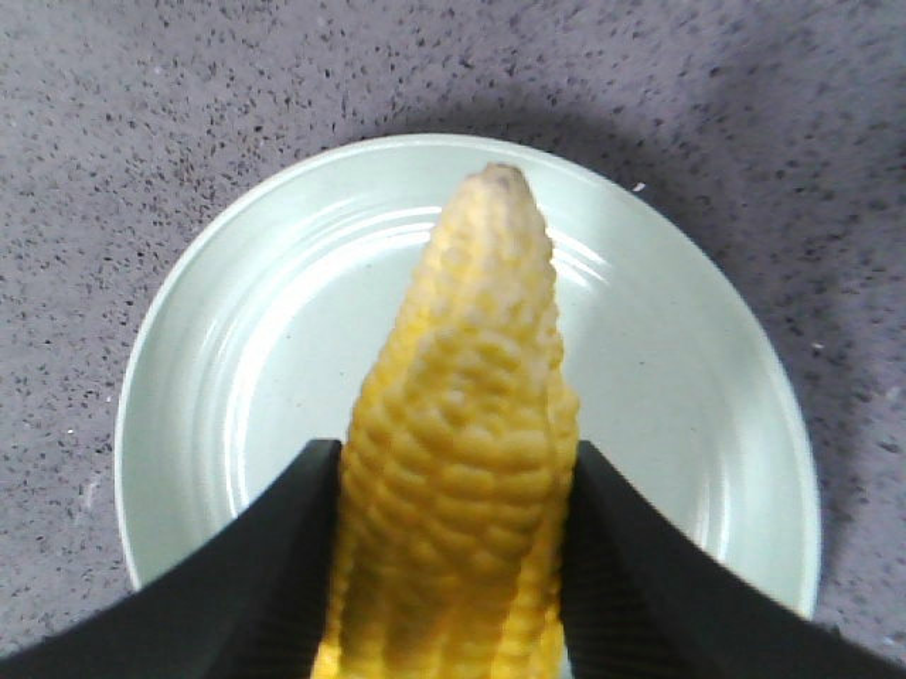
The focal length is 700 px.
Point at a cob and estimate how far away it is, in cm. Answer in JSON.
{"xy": [457, 460], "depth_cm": 9.4}
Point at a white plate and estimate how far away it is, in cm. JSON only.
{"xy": [265, 326], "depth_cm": 21.4}
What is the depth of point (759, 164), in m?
0.186
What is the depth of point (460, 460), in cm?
9.4
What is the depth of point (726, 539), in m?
0.177
